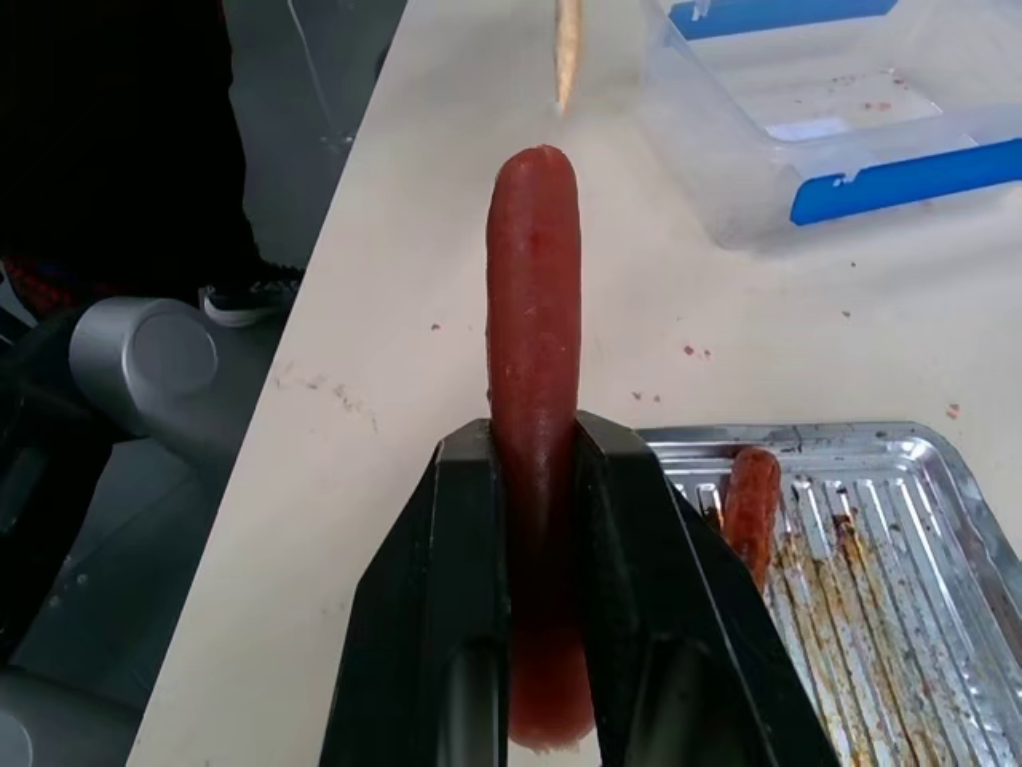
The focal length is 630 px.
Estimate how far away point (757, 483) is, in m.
0.219
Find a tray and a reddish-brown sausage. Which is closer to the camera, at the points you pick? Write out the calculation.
Tray: at (891, 595), depth ~ 21.1 cm
Reddish-brown sausage: at (534, 238), depth ~ 9.0 cm
Depths: 9.0 < 21.1
Closer: reddish-brown sausage
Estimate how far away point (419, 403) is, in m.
0.254
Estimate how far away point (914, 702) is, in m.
0.194
